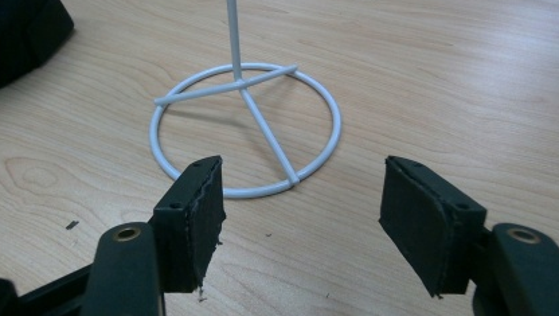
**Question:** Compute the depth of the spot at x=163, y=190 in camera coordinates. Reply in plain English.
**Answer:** Measured from the camera, the spot at x=163, y=190 is 0.176m away.

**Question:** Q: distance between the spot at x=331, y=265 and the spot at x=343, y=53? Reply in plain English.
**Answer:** The vector from the spot at x=331, y=265 to the spot at x=343, y=53 has a length of 0.203m.

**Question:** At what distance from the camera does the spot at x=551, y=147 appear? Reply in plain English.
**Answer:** Looking through the camera, the spot at x=551, y=147 is about 0.200m away.

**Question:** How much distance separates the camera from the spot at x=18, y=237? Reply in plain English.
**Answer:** From the lens, the spot at x=18, y=237 is about 0.156m away.

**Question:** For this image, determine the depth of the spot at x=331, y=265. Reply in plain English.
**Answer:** The distance between the lens and the spot at x=331, y=265 is 0.148m.

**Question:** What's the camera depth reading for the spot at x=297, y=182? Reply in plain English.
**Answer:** Looking through the camera, the spot at x=297, y=182 is about 0.174m away.

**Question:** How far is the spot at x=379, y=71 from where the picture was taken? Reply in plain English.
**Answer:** The spot at x=379, y=71 has a depth from the camera of 0.257m.

